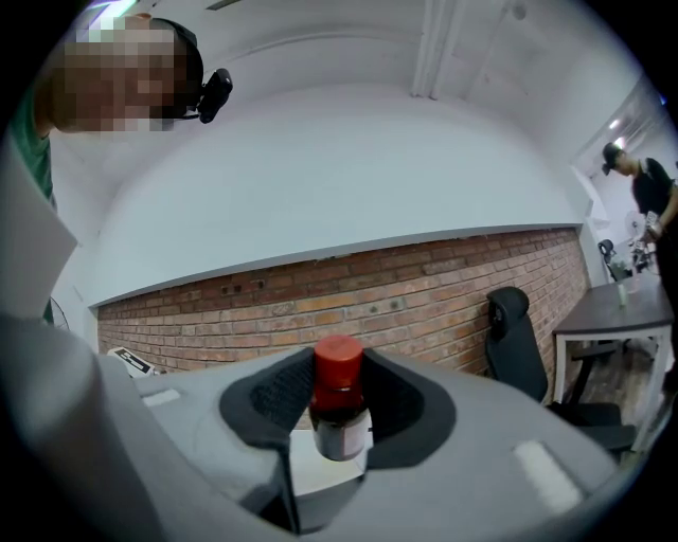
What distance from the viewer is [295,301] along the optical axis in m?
0.625

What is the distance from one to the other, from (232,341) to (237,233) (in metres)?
0.459

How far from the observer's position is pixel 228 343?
580 millimetres

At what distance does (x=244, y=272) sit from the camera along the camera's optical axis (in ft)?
2.177

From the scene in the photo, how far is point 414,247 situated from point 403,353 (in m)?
0.449

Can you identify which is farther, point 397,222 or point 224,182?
point 224,182

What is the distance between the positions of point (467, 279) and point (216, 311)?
116.9 centimetres

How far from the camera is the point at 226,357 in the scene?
563 millimetres

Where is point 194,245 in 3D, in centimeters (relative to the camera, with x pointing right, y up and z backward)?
(-63.7, 11.1, -55.3)

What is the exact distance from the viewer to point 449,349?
54.7 cm

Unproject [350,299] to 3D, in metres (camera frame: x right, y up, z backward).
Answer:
(0.041, -0.114, -0.620)

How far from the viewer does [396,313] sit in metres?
0.599

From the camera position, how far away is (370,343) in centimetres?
57.1

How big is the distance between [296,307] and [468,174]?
1071mm

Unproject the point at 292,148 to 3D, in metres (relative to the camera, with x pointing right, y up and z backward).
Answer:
(-0.235, 0.614, -0.674)

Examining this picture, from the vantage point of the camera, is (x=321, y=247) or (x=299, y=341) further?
(x=299, y=341)

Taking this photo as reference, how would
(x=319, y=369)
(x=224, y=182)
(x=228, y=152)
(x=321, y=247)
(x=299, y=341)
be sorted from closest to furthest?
(x=319, y=369) < (x=321, y=247) < (x=299, y=341) < (x=224, y=182) < (x=228, y=152)

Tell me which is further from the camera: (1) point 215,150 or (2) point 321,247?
(1) point 215,150

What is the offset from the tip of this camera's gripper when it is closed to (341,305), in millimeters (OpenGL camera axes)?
(15, -85, -508)

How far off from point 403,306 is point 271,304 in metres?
0.535

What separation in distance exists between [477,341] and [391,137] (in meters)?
1.103

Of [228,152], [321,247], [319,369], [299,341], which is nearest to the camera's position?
[319,369]

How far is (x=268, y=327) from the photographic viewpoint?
0.598 meters

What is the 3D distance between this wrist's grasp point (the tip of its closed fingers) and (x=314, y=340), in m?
0.531

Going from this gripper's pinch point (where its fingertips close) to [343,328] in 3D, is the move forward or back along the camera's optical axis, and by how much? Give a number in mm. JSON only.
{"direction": "forward", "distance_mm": 484}

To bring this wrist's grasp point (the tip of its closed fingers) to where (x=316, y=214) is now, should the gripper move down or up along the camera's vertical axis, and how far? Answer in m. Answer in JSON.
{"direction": "up", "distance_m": 0.259}

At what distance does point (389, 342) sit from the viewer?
1.868 feet
